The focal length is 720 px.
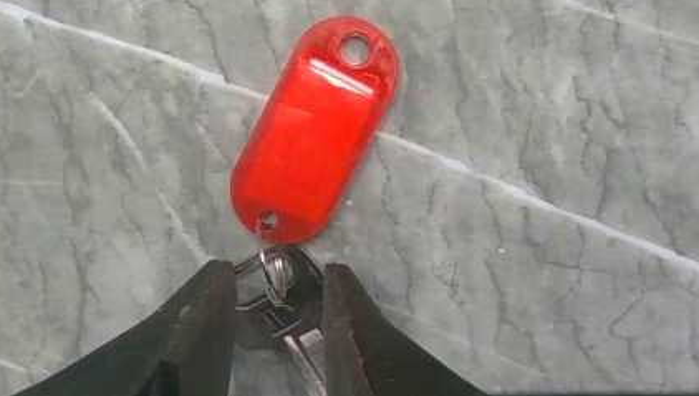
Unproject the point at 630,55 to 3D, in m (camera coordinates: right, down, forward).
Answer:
(0.058, -0.029, 0.151)

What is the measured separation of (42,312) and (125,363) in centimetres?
7.6

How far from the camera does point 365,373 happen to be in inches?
3.47

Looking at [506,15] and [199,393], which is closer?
[199,393]

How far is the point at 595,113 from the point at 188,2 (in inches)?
3.45

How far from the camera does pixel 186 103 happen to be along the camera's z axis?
14.9 cm

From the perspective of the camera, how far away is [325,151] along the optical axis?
0.145 meters

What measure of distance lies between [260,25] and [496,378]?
0.301ft

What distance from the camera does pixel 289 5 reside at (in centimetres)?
14.7

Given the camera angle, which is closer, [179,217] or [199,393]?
[199,393]

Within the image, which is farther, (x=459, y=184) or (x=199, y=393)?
(x=459, y=184)

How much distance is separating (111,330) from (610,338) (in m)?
0.110

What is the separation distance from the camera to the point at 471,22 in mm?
149

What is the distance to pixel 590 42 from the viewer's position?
0.494ft

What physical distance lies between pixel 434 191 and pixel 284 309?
0.134ft

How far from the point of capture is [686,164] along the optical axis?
0.156 m

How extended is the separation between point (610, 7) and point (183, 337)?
0.108 m

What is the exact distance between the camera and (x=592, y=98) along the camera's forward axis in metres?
0.153

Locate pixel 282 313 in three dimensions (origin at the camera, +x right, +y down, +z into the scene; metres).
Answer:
(-0.015, 0.025, 0.155)

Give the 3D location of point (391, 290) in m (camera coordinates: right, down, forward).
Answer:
(0.009, 0.020, 0.157)

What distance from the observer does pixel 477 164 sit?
0.154 metres
